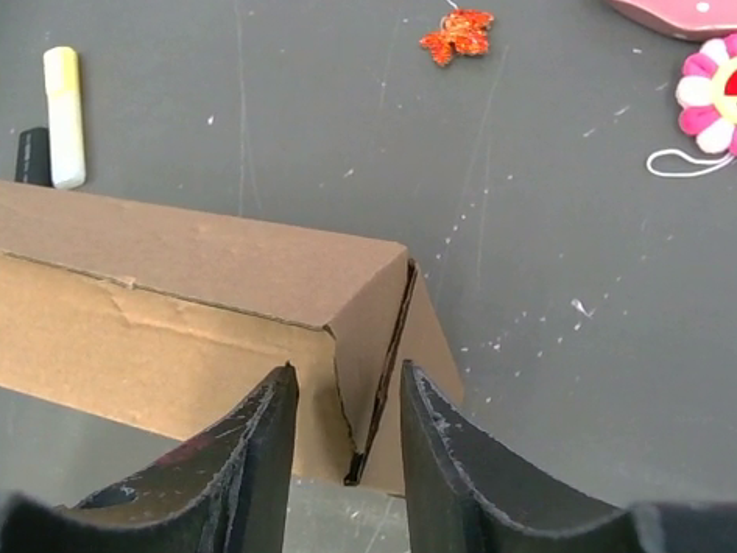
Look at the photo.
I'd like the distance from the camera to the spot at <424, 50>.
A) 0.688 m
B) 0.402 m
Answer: B)
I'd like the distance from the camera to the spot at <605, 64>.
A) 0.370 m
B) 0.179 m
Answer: A)
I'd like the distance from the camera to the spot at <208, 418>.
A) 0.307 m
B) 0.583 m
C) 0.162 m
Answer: C)
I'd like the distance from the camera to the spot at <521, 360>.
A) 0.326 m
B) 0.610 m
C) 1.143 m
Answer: A)
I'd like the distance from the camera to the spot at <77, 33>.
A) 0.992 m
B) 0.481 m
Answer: B)
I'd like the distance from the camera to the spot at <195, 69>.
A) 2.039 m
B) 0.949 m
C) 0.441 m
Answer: C)
